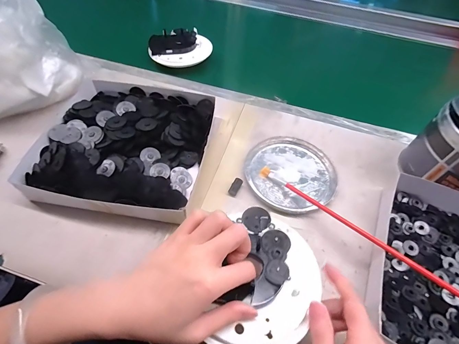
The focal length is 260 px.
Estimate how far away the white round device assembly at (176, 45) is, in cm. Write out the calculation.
Edges: (147, 50), (212, 46)
Real span ≈ 13.0 cm
Span in the image = sqrt((212 - 147)^2 + (50 - 46)^2) = 65 px
Depth = focal length * real span / span in the image = 260 * 13.0 / 65 = 52.0 cm
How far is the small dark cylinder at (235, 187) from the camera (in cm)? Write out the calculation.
Edges: (240, 178), (230, 195)
Real span ≈ 2.7 cm
Span in the image = sqrt((240 - 230)^2 + (195 - 178)^2) = 20 px
Depth = focal length * real span / span in the image = 260 * 2.7 / 20 = 35.1 cm
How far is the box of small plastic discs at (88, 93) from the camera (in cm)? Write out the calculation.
Edges: (11, 173), (201, 203)
Real span ≈ 26.9 cm
Span in the image = sqrt((201 - 11)^2 + (203 - 173)^2) = 192 px
Depth = focal length * real span / span in the image = 260 * 26.9 / 192 = 36.4 cm
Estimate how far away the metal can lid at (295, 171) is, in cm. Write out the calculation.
Edges: (244, 174), (337, 174)
Real span ≈ 13.4 cm
Span in the image = 337 - 244 = 93 px
Depth = focal length * real span / span in the image = 260 * 13.4 / 93 = 37.5 cm
